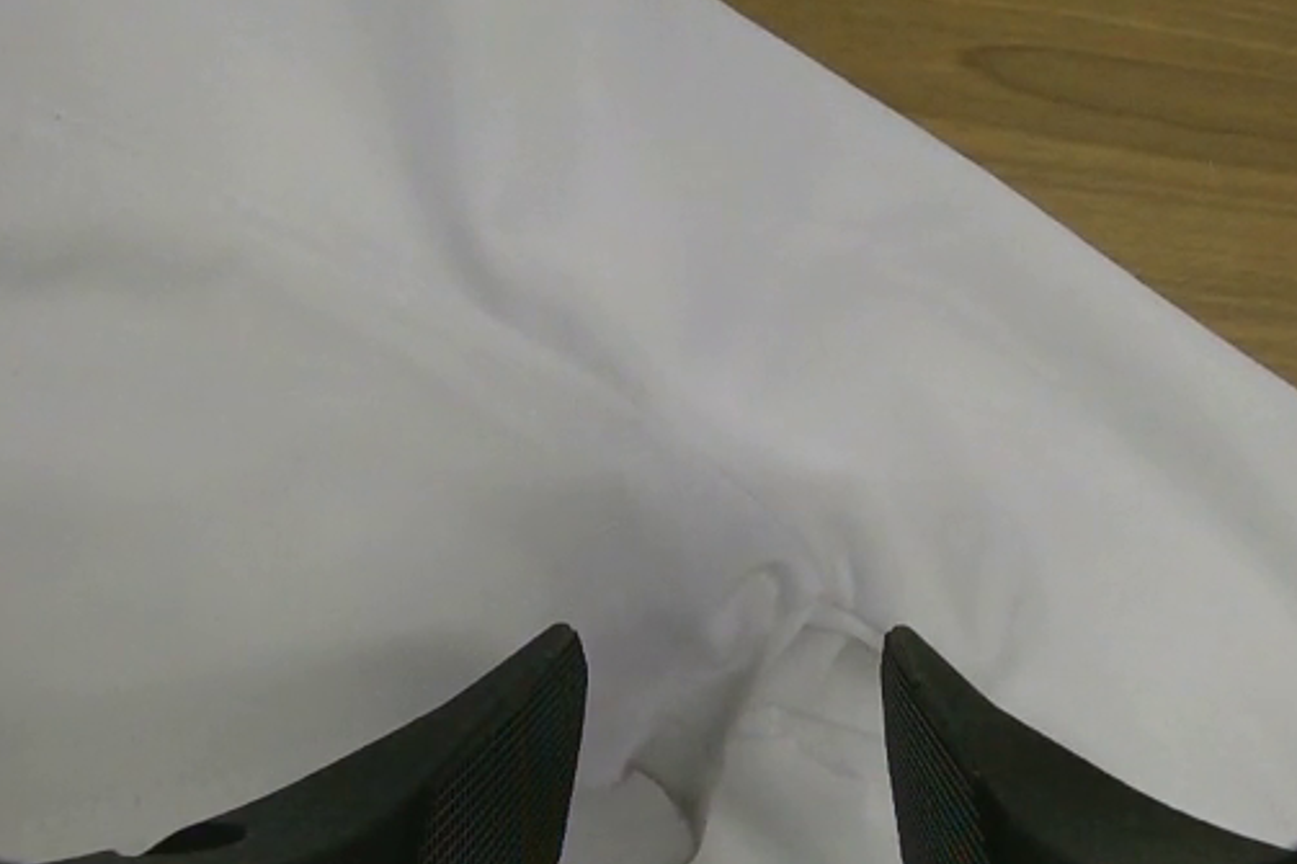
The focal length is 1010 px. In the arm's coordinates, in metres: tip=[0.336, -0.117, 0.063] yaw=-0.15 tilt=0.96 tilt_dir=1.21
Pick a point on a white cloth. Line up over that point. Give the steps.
White cloth: at (434, 292)
Where the gripper would land: (667, 632)
Offset right in the picture ≈ -0.044 m
Offset up in the picture ≈ 0.062 m
Picture right, in the arm's axes = (cos(yaw), sin(yaw)) = (cos(-0.15), sin(-0.15)) = (0.989, -0.149)
Picture up, in the arm's axes = (-sin(yaw), cos(yaw)) = (0.149, 0.989)
Move = offset right * picture right + offset up * picture up = -0.044 * (0.989, -0.149) + 0.062 * (0.149, 0.989) = (-0.034, 0.068) m
New position = tip + move = (0.336, -0.117) + (-0.034, 0.068) = (0.302, -0.049) m
Length of the move = sqrt((-0.034)^2 + 0.068^2) = 0.076 m
Lined up to begin with (within 0.02 m)? 0.076 >= 0.02, so no
